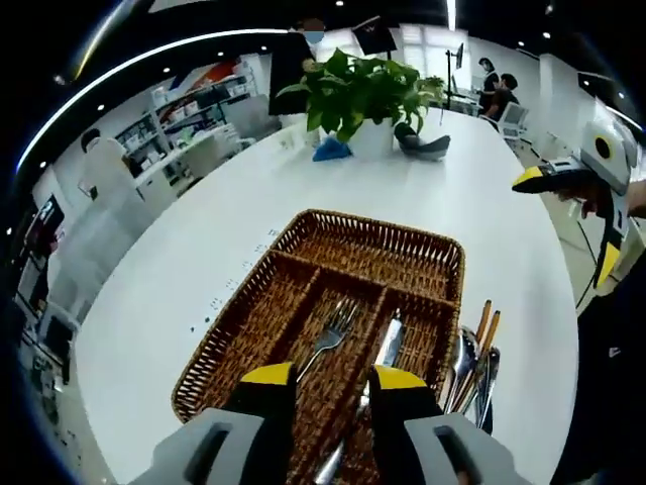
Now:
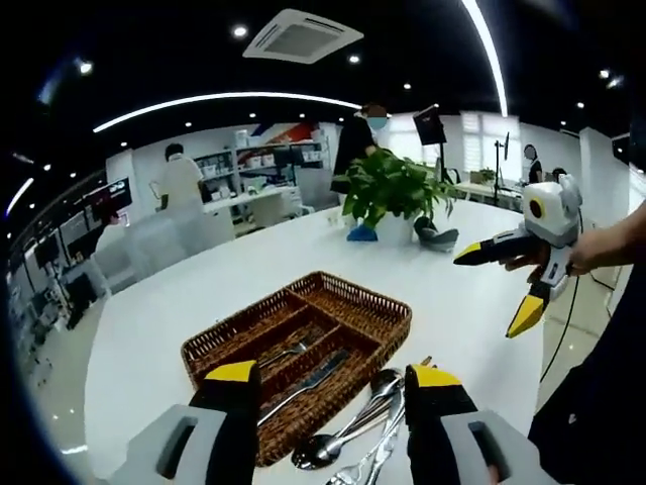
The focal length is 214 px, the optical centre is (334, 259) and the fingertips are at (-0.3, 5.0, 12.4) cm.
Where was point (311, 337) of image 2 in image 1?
[340, 317]
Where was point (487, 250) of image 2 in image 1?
[547, 177]
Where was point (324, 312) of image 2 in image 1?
[344, 273]
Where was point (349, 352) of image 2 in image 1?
[402, 322]
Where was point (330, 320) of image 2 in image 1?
[364, 285]
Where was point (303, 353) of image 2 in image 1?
[341, 345]
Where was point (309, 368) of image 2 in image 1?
[357, 366]
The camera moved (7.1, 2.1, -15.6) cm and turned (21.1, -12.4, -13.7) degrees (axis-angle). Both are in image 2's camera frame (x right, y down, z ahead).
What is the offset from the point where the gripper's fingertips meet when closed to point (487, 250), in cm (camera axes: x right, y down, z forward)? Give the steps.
Same point in image 1: (547, 177)
Lens distortion: too large to triangulate
Depth by eye ≈ 24.3 cm
Right of the camera ≈ 21.3 cm
Down from the camera ≈ -1.3 cm
From the fingertips = (right, down, depth) - fingertips = (21.3, -1.3, 24.3) - (-0.3, 5.0, 12.4) = (21.6, -6.3, 11.9) cm
Is that point where the fingertips would close? no
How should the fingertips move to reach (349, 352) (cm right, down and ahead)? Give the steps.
Same point in image 1: (402, 322)
Lens distortion: small
Corrected for the turn = (402, 322) rotated by (-21.1, 12.4, 13.7) degrees = (447, 465)
Disparity in y = 465 - 352 = 113 px
Pixels from centre = 465 - 259 = 206 px
Depth = (focal length · move down - pixels from centre · move ahead) / disparity = (214 · 2.1 - 206 · (-15.6)) / 113 = (449.4 - (-3213.6)) / 113 = 3663 / 113 = 32.4 cm
Right of the camera ≈ 2.5 cm
Down from the camera ≈ 15.0 cm
From the fingertips = (right, down, depth) - fingertips = (2.5, 15.0, 32.4) - (-0.3, 5.0, 12.4) = (2.8, 10.0, 20.0) cm
Is that point where the fingertips would close? no
